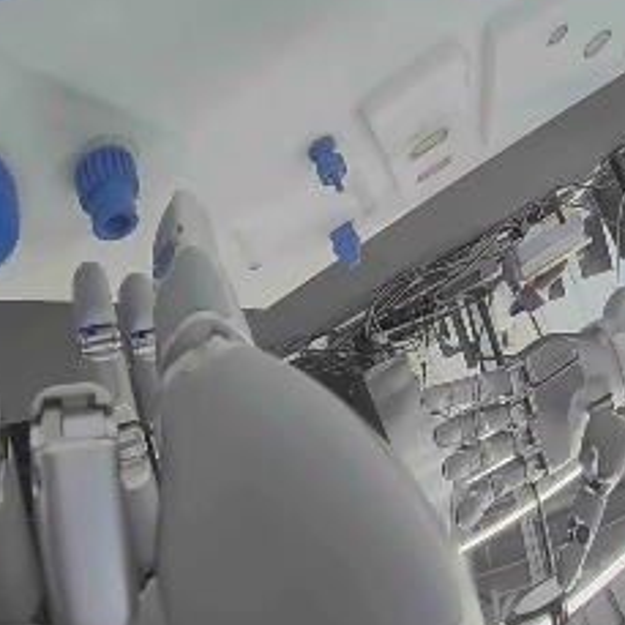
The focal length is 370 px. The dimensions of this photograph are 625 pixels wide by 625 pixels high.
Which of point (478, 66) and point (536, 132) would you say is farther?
point (536, 132)

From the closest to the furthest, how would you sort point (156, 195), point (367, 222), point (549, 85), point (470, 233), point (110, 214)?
1. point (110, 214)
2. point (156, 195)
3. point (549, 85)
4. point (367, 222)
5. point (470, 233)

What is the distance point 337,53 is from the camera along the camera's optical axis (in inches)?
4.80

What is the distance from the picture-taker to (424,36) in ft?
0.437

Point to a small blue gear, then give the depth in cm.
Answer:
[107, 186], 10.4 cm

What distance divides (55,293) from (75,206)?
0.060 m

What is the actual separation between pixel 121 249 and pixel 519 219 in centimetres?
66.7

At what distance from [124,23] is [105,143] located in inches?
1.77

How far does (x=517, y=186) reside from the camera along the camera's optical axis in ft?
1.396

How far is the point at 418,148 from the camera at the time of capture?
0.648 ft

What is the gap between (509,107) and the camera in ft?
0.686

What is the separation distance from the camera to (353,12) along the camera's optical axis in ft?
0.345

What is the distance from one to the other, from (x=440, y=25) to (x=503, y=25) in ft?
0.117

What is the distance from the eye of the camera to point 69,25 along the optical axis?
5.8 centimetres

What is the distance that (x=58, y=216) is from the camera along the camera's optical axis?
116 mm

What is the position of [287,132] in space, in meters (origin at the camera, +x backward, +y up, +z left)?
(-0.149, 0.061, 0.009)

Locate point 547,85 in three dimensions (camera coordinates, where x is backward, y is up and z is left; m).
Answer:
(-0.201, 0.117, -0.155)
